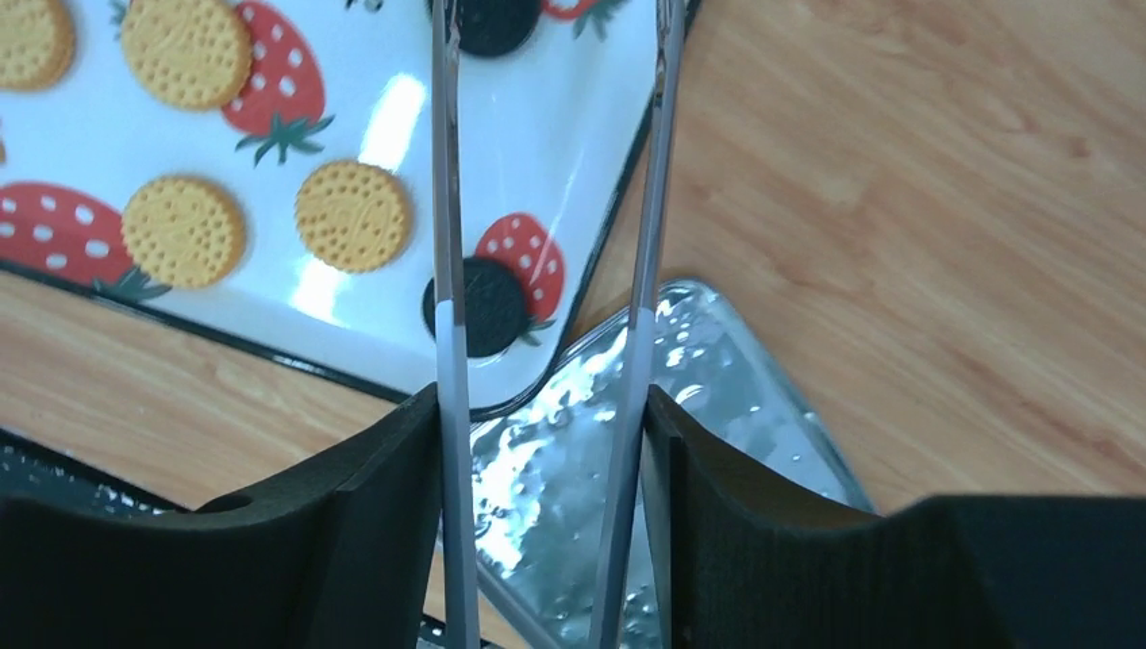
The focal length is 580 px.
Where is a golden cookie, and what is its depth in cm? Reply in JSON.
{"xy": [184, 233], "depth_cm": 24.7}
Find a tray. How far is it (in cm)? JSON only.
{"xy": [554, 98], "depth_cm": 25.2}
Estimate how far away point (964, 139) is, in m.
0.269
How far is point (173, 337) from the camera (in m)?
0.270
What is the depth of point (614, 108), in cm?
25.2
